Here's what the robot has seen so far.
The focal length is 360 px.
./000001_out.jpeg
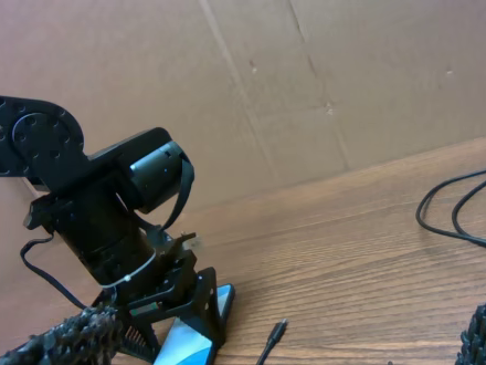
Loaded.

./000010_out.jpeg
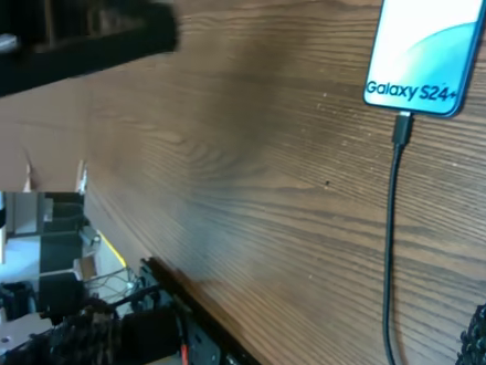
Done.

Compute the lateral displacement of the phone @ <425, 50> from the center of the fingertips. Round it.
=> 3 inches right, roughly.
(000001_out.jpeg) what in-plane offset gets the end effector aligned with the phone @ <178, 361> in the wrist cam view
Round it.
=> Adjust 5 inches left and 9 inches down.
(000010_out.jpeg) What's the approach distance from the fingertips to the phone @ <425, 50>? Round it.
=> About 7 inches, forward only.
